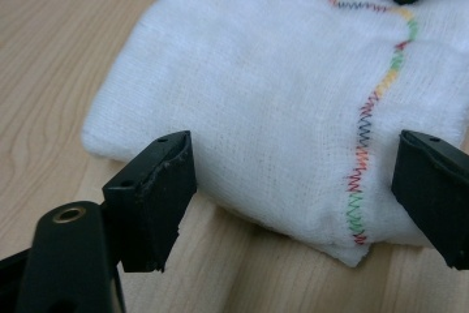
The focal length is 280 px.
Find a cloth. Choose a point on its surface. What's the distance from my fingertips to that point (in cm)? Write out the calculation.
Where the fingertips would meet: pixel (301, 161), depth ≈ 11.2 cm
Cloth: pixel (296, 81), depth ≈ 10.0 cm
Ahead = object depth − fingertip depth = 10.0 − 11.2 = -1.2 cm
Right of the fingertips ≈ -0.3 cm
Down from the fingertips ≈ -2.8 cm
Straight-line distance = √(ahead² + right² + down²) = √((-1.2)² + (-0.3)² + (-2.8)²) = 3.1 cm
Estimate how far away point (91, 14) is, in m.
0.161
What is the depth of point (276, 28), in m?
0.107
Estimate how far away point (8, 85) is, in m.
0.143
